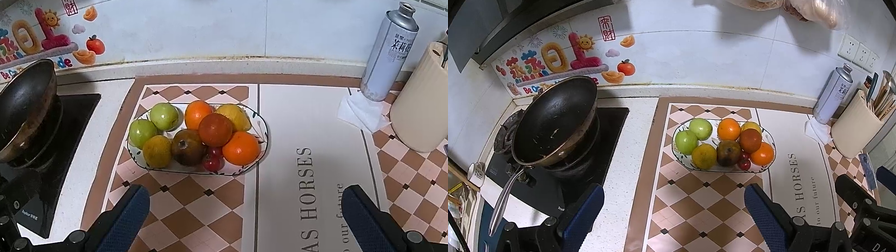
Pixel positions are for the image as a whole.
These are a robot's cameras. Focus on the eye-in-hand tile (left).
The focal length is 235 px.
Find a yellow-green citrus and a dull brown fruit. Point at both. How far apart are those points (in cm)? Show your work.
Yellow-green citrus: pixel (157, 152), depth ≈ 37.3 cm
Dull brown fruit: pixel (188, 152), depth ≈ 37.3 cm
Difference across the image ≈ 5.5 cm
Depth difference = 37.3 − 37.3 = 0.0 cm
Straight-line distance = √(difference across the image² + depth difference²) = √(5.5² + 0.0²) = 5.5 cm
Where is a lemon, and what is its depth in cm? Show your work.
Pixel: (237, 115)
Opposite edges: (223, 105), (248, 130)
Size in the image = √((248 − 223)² + (130 − 105)²) = 35 px
Real size ≈ 6.6 cm
Depth = focal length × real size / size in the image = 235 × 6.6 / 35 = 44.3 cm
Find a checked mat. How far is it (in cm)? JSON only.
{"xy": [186, 215], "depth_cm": 36.4}
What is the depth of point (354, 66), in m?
0.534
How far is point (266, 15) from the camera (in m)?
0.455
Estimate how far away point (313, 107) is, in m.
0.501
